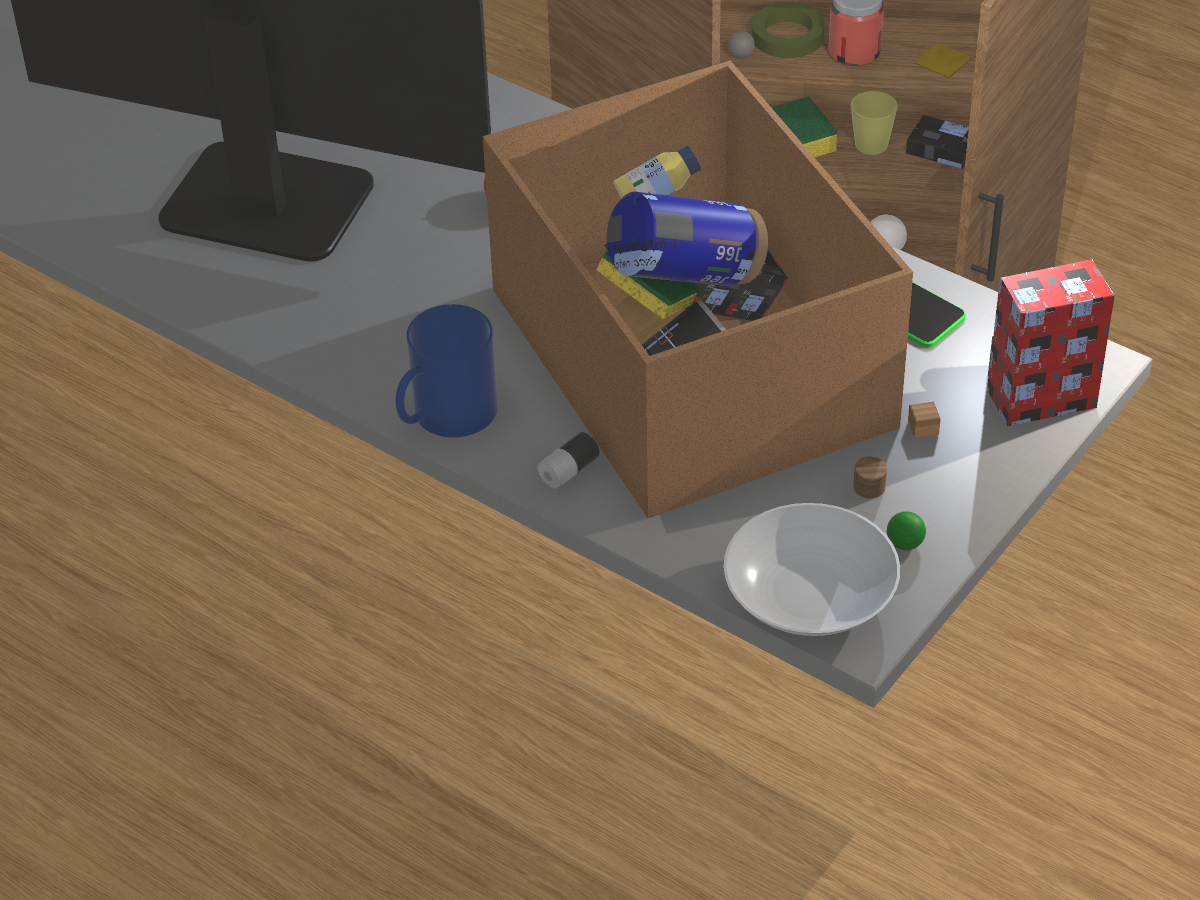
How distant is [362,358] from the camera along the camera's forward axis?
111.73 inches

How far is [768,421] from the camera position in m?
2.64

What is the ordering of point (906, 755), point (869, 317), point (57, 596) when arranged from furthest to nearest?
point (57, 596)
point (906, 755)
point (869, 317)

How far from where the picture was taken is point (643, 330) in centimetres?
276.3

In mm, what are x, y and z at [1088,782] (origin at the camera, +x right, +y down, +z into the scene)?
(652, 444, 3423)

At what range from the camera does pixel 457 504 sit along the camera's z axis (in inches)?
150.16

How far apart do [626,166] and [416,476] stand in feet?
3.59

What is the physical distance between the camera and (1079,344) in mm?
2679

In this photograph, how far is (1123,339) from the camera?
4037 millimetres

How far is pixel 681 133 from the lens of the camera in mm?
2874

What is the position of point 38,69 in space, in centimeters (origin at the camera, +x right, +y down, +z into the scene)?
(-65.7, -44.5, 300.0)

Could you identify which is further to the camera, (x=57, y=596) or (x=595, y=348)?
(x=57, y=596)

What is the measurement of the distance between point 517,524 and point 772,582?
123.5cm

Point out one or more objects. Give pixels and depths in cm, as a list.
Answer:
- cylinder (870,477): 264.9 cm
- bottle (660,174): 274.3 cm

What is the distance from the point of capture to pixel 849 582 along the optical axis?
258.1 cm

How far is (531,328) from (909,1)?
54.12 inches

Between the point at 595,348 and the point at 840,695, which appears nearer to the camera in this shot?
the point at 595,348

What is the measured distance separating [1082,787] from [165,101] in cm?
149.8
